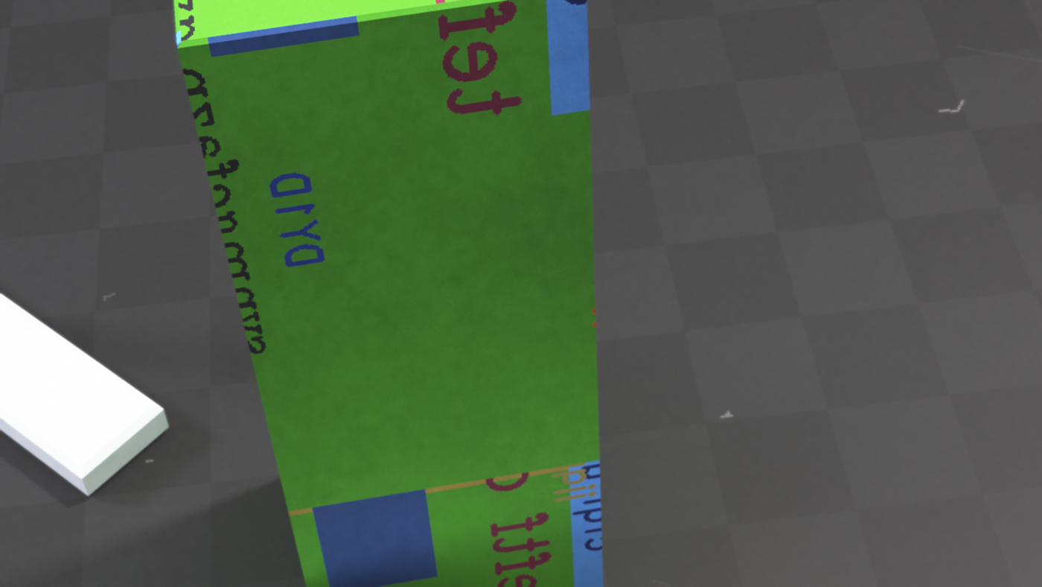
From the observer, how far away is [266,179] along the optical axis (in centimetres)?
34.9

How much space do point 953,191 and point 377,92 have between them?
287mm

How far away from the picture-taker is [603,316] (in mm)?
551

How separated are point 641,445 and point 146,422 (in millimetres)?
137

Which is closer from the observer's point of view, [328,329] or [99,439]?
[328,329]

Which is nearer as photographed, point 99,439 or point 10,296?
point 99,439

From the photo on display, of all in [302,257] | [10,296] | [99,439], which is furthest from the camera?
[10,296]

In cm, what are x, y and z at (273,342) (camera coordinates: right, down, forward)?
(-5.0, 1.0, 38.3)

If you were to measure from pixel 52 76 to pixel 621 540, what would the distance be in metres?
0.27

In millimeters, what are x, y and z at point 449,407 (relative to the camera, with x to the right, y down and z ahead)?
(-15, 25, 407)

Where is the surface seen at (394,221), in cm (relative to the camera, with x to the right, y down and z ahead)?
(-2.4, -1.4, 36.3)

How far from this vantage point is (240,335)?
0.55 metres

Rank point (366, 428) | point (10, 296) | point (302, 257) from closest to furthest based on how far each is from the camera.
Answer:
1. point (302, 257)
2. point (366, 428)
3. point (10, 296)

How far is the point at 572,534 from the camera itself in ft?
1.48

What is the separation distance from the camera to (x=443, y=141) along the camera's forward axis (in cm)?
35.0

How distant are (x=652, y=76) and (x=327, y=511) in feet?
0.80

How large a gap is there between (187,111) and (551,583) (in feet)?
0.77

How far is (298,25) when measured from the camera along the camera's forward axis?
32.5 centimetres

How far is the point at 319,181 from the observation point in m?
0.35

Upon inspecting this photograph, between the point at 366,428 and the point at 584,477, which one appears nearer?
the point at 366,428

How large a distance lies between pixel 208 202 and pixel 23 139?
7.1 centimetres

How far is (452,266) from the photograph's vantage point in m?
0.38

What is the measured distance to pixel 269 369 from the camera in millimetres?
389
